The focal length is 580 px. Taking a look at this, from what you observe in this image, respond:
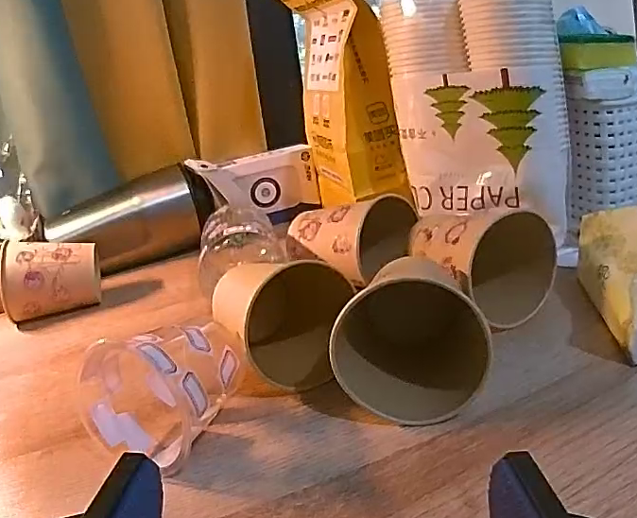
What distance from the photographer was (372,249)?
0.409 m

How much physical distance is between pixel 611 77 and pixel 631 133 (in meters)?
0.052

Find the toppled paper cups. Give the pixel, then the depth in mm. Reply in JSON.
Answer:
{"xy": [410, 349], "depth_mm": 322}

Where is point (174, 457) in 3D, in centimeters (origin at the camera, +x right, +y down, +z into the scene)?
(-6.9, 9.3, 26.0)

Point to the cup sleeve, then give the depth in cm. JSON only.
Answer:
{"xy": [476, 160], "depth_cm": 43.5}

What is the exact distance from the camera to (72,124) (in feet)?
1.806

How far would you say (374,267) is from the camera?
1.332 ft

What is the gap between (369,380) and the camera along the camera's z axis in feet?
0.966

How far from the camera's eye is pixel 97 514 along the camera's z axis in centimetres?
9.0

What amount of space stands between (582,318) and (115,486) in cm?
31.7

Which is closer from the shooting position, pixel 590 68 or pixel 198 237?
pixel 590 68

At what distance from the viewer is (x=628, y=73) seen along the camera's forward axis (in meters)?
0.399

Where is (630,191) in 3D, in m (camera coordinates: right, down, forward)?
(0.259, -0.061, 0.435)

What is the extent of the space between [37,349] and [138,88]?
29.1 centimetres

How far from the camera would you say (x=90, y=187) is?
58.4cm

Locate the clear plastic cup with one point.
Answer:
(160, 391)

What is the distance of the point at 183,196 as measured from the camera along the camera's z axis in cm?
56.8

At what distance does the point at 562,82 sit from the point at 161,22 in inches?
15.24

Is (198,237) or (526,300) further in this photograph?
(198,237)

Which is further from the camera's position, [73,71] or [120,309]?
[73,71]
